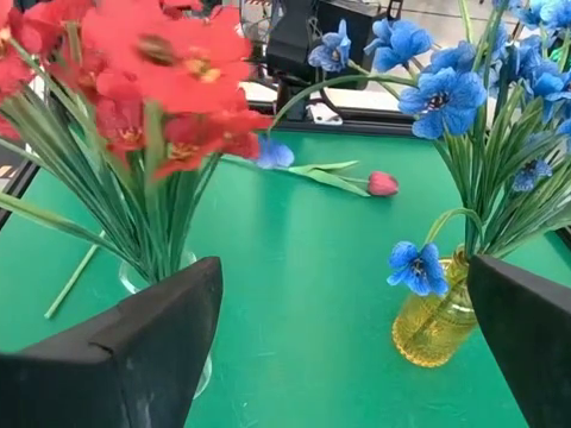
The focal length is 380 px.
How far forward until the jaws are level with the yellow vase @ x=437, y=321?
approximately 176 mm
how far is the yellow vase @ x=437, y=321 off the gripper centerline, left or right?
right by 101 mm
how far up or down should you move the gripper, in its own frame, to line up on the yellow vase @ x=437, y=321?
down by 144 mm
